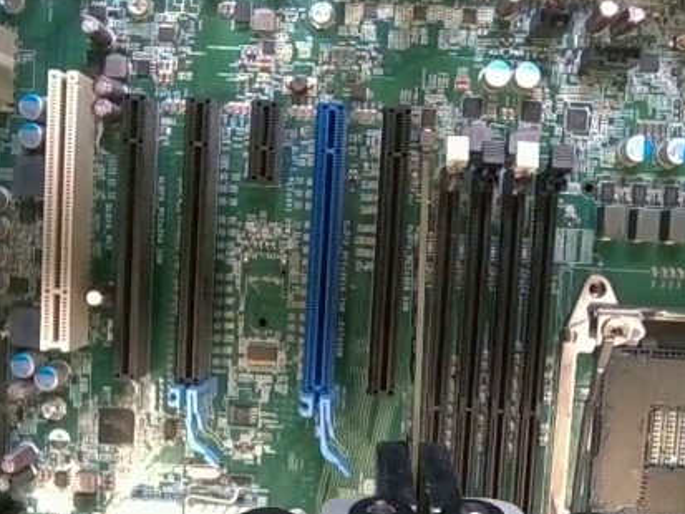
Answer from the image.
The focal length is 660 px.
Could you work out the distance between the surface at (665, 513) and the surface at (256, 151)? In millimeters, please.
About 175 millimeters, straight-line.

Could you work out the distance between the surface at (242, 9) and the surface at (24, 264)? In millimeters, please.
About 108 millimeters, straight-line.

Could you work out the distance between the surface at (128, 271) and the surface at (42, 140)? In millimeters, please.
About 49 millimeters, straight-line.

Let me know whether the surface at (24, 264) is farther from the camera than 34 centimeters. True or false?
False.

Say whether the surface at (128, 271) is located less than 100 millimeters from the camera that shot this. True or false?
False.

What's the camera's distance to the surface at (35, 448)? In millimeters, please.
It's roughly 215 millimeters from the lens.

